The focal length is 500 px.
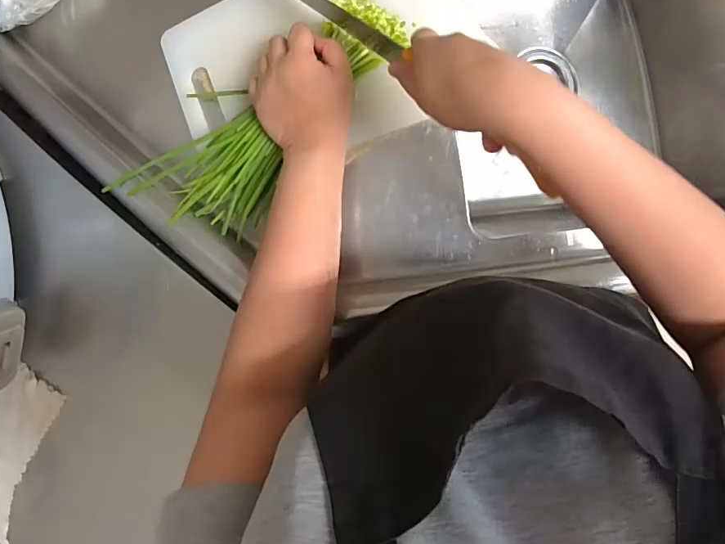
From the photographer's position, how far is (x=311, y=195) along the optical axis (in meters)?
0.392

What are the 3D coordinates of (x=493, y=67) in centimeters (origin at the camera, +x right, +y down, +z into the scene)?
(7.7, -11.8, 26.7)

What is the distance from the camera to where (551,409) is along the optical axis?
0.755ft

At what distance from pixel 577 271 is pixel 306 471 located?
0.321 m

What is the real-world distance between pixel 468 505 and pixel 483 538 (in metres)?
0.018

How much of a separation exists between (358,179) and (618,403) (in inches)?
14.58

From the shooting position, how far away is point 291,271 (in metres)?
0.374

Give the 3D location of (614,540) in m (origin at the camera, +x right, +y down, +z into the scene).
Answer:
(0.102, 0.105, 0.160)

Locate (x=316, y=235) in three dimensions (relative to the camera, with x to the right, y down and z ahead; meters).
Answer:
(-0.036, -0.028, 0.387)

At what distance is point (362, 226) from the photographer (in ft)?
1.763

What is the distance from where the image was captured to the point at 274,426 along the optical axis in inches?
12.07

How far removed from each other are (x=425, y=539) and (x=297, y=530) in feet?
0.194

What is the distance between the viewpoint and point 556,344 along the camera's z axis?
21.6cm

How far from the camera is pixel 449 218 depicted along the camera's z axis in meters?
0.470

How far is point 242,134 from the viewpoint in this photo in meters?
0.443

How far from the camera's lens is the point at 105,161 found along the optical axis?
17.27 inches
